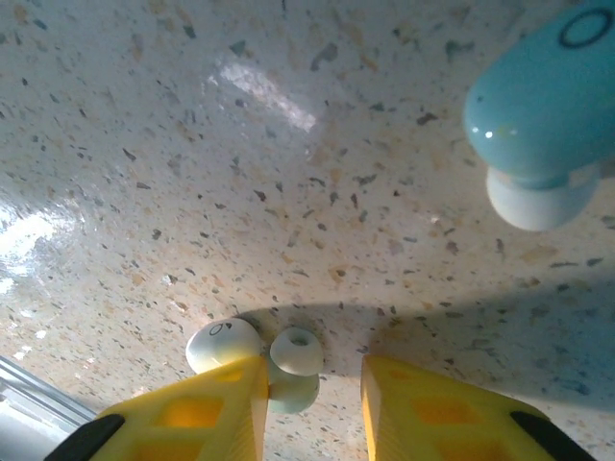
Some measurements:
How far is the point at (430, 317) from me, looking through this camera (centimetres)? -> Around 7.8 cm
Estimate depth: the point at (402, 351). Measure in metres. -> Around 0.089 m
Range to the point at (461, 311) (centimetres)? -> Around 7.5 cm
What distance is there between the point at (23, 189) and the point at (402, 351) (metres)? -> Around 0.110 m
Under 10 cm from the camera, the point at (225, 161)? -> Yes
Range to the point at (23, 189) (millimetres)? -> Around 103 mm
